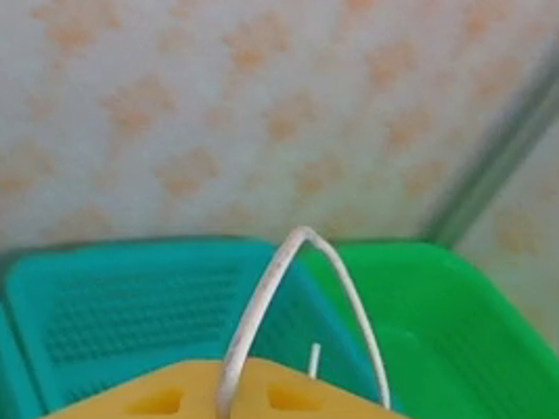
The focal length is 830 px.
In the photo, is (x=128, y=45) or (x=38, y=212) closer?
(x=128, y=45)

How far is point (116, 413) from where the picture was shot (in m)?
0.080

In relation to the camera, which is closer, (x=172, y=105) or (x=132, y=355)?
(x=172, y=105)

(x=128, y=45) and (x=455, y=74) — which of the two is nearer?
(x=128, y=45)

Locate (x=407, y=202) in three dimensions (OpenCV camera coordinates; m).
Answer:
(0.128, -0.010, 0.856)

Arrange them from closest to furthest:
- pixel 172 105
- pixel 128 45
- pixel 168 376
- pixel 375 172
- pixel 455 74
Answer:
pixel 168 376 → pixel 128 45 → pixel 172 105 → pixel 455 74 → pixel 375 172

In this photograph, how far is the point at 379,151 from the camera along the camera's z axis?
76.5cm

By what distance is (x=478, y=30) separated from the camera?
0.705 m

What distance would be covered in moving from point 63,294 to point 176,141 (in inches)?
5.46

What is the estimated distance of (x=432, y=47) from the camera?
0.690 meters

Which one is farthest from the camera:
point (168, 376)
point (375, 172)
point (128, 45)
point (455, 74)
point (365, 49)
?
point (375, 172)

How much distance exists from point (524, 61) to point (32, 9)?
19.03 inches

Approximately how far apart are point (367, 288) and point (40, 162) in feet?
1.272

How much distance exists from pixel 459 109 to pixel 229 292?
0.904ft

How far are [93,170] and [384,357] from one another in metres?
0.397

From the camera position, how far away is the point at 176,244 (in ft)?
2.189

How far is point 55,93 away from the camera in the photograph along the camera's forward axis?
1.717ft

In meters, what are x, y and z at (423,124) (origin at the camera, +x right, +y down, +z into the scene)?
(0.132, -0.079, 0.769)

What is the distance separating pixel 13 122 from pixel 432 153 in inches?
17.04

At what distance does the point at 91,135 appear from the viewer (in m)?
0.566

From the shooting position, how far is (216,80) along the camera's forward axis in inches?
23.28

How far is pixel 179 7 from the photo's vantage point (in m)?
0.523

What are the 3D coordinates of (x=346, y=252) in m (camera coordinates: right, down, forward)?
(0.062, 0.038, 0.799)
